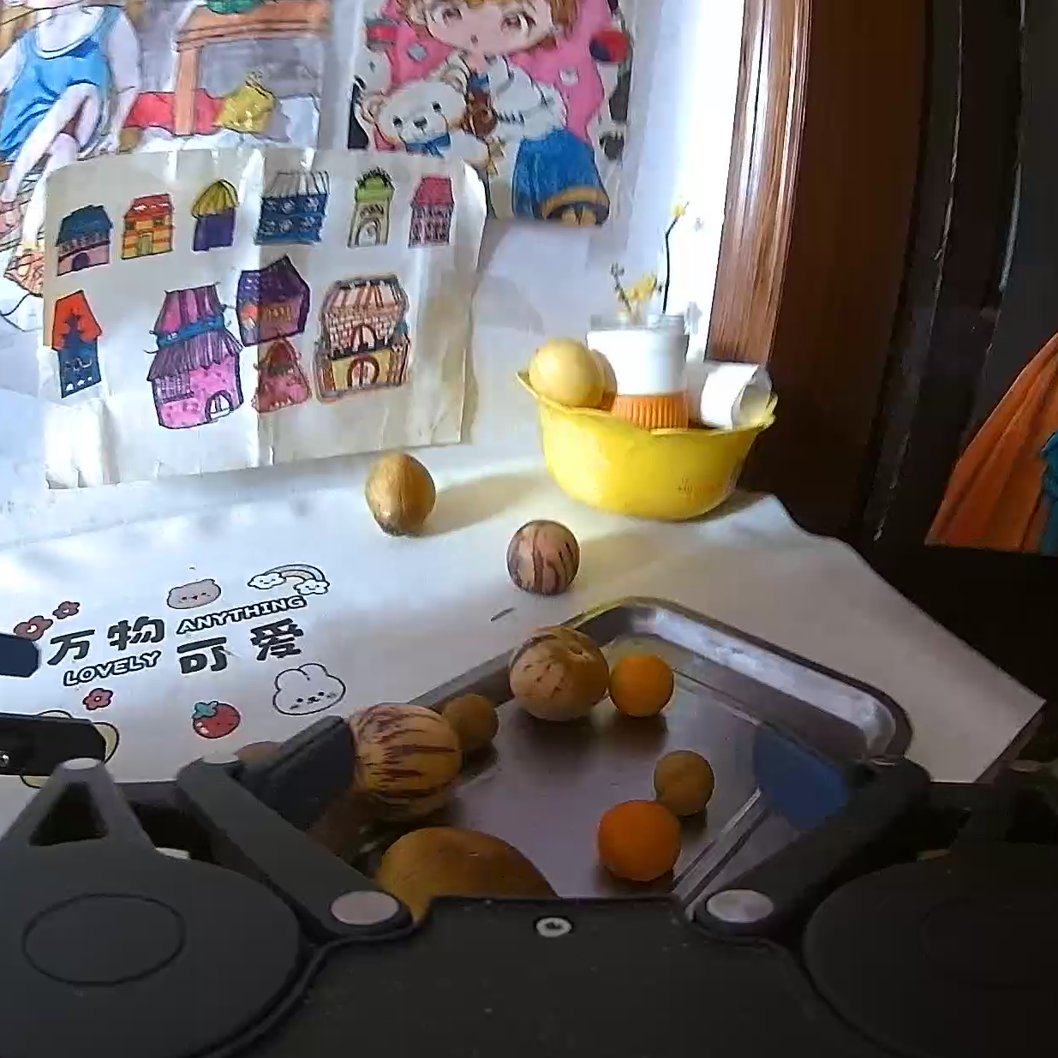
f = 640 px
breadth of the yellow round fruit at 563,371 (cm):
5.3
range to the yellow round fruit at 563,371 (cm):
45.3
